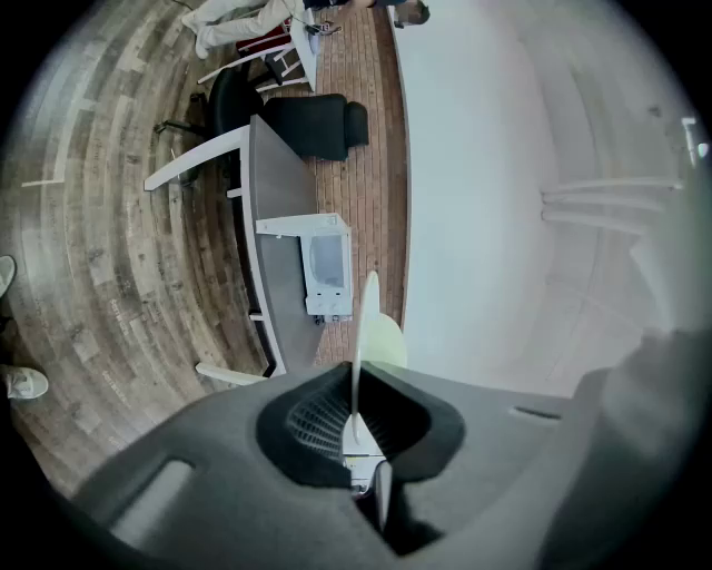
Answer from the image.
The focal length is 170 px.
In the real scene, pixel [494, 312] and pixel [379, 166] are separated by 1.65 metres, point to point.
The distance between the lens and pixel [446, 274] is 1.23 metres.
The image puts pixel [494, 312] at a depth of 1.34 metres.
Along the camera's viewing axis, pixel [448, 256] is 1.18 metres out.
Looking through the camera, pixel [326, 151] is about 0.94 metres away.
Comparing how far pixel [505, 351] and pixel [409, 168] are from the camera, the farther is pixel [505, 351].
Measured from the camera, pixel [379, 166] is 1.10 metres away.
